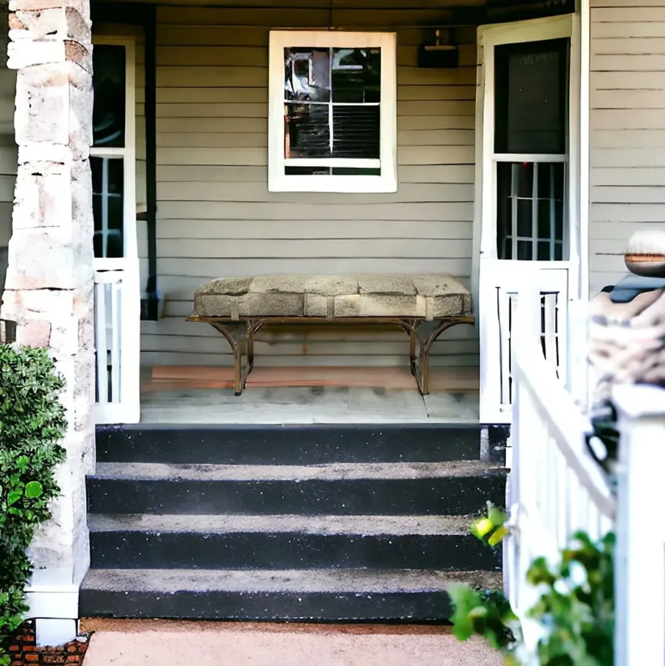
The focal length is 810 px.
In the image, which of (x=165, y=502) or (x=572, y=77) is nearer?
(x=165, y=502)

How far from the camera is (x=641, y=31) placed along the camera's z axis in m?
4.47

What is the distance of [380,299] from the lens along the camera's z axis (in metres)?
5.00

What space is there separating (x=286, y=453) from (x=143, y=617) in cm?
97

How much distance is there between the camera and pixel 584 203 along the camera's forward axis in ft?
14.3

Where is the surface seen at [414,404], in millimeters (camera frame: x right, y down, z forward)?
(477, 415, 4723)

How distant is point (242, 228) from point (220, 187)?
320mm

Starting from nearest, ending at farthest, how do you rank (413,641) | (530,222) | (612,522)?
1. (612,522)
2. (413,641)
3. (530,222)

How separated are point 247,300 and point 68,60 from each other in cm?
197

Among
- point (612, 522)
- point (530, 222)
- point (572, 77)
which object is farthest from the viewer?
point (530, 222)

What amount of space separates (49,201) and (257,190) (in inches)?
101

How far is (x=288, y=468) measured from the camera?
384 cm

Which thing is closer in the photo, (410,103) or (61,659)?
(61,659)

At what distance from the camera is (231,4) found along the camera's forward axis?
5.54 metres

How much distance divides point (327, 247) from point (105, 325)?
2258 mm

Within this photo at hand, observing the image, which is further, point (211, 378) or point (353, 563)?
point (211, 378)

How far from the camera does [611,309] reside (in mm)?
2170

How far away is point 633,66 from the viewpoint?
14.7 ft

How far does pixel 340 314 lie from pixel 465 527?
1.81 meters

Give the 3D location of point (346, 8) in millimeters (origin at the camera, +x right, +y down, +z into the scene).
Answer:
(97, -2225, 5578)

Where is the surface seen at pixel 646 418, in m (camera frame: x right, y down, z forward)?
(0.52, 0.14, 1.35)

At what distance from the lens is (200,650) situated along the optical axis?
10.3 feet

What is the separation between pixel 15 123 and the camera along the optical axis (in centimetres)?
334
